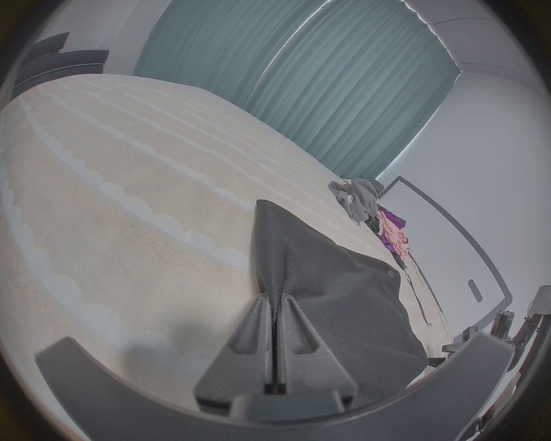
camera-to-surface at x=157, y=286 distance (millimeters): 69
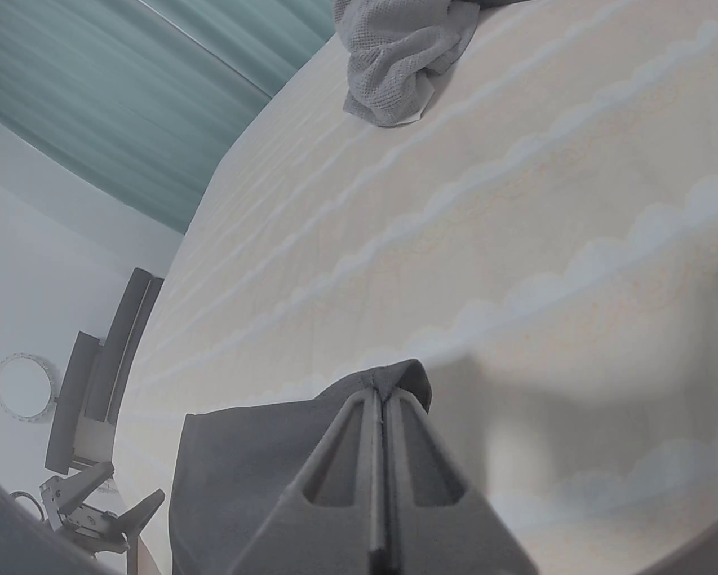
camera-to-surface at x=249, y=355 distance (millimeters): 258
